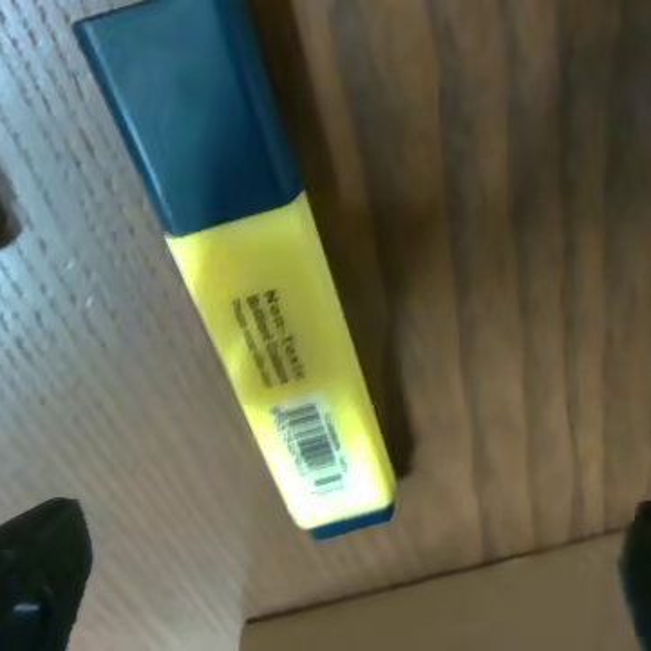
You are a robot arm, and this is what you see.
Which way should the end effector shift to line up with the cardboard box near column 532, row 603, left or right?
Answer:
right
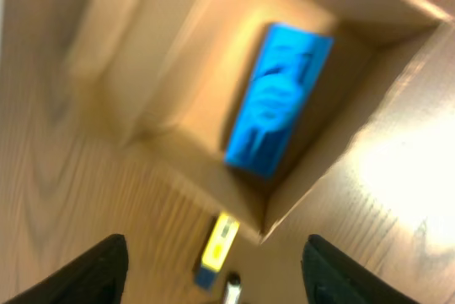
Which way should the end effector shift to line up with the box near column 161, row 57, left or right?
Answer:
left
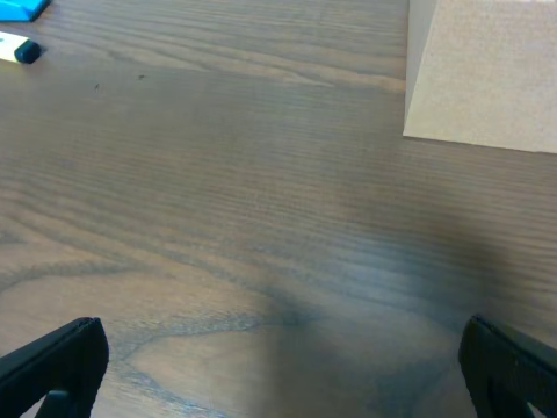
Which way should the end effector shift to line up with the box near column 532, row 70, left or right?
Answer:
right
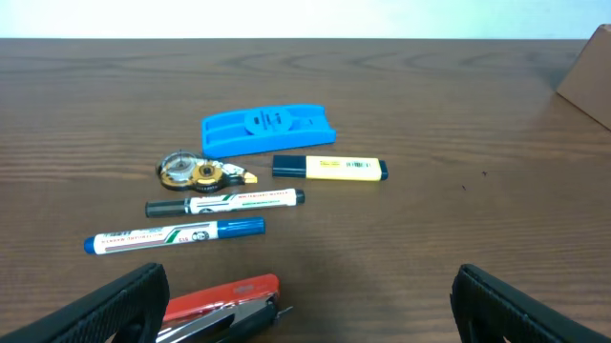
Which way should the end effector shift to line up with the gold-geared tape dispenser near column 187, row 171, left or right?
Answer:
left
